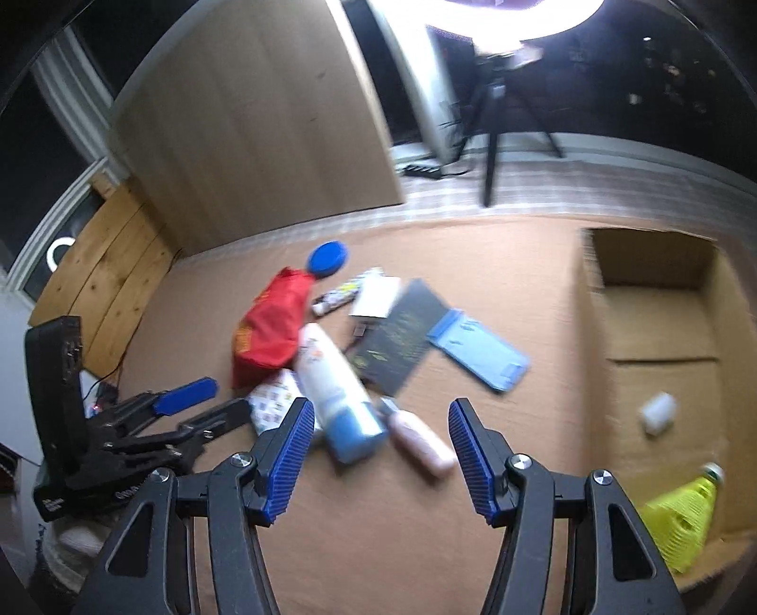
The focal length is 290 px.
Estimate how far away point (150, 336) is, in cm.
47.1
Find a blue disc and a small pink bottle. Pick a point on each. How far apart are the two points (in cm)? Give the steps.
Blue disc: at (326, 257), depth ≈ 34.6 cm
Small pink bottle: at (422, 440), depth ≈ 18.9 cm
Difference in the image plane ≈ 18.9 cm
Depth difference = 34.6 − 18.9 = 15.7 cm
Total distance = √(difference in the image plane² + depth difference²) = √(18.9² + 15.7²) = 24.6 cm
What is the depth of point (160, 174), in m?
0.414
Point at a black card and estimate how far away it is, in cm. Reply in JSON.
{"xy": [401, 340], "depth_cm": 24.7}
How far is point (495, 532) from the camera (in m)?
0.151
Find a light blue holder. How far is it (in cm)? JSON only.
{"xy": [482, 351], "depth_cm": 22.3}
